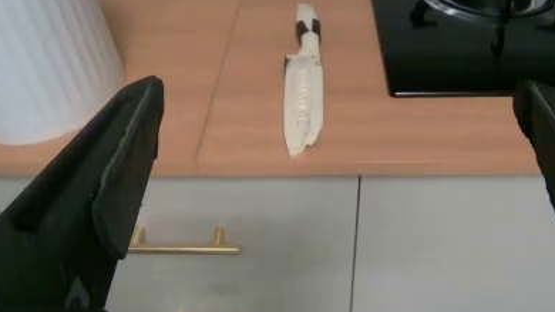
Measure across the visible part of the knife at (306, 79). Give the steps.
True size ≈ 4.2 cm
Endpoints: (285, 79), (322, 79)
Size in the image = 322 - 285 = 37 px
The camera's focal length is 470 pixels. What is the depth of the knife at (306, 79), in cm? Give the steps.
Distance from the camera = focal length · true size / size in the image = 470 · 4.2 / 37 = 53.4 cm
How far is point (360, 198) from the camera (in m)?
0.53
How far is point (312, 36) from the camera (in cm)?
59.1
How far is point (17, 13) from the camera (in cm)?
39.3
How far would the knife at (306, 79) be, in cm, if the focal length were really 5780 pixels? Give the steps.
Distance from the camera = focal length · true size / size in the image = 5780 · 4.2 / 37 = 656.1 cm
